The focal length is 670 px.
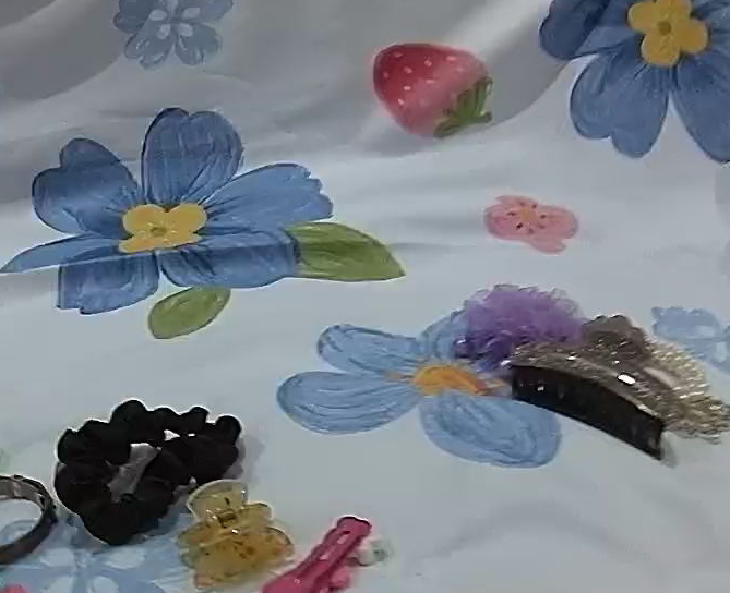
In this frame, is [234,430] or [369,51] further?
[369,51]

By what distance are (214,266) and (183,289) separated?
0.038 m

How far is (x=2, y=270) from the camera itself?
53.4 centimetres

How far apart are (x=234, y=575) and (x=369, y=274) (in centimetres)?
29.2

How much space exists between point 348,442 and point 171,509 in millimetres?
88

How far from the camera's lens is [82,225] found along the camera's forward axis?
575mm

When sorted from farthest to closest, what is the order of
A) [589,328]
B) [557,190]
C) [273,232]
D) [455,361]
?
1. [557,190]
2. [273,232]
3. [455,361]
4. [589,328]

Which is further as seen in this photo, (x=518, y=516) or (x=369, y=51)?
(x=369, y=51)

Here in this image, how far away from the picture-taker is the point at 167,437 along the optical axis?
0.290 m

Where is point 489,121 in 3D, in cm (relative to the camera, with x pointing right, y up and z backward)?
(12.4, 17.4, -63.6)

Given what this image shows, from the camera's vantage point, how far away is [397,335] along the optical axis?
1.377ft

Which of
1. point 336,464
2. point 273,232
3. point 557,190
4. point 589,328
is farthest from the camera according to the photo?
point 557,190

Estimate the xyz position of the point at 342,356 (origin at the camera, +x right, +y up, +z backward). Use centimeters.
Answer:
(-1.4, -3.6, -39.6)

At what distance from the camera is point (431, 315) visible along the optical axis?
443 millimetres

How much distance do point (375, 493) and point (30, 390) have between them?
0.231 m

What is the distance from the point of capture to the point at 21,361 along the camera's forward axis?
0.405 metres

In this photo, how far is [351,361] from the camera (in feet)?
1.280

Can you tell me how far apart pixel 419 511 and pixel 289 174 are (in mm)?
407

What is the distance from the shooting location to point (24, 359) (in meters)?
0.407

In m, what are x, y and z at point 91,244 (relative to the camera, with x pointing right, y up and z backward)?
(-0.233, 0.053, -0.554)

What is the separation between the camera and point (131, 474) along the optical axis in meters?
0.274

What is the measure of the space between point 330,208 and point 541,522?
0.369 metres

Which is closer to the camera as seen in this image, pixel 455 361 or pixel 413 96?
pixel 455 361
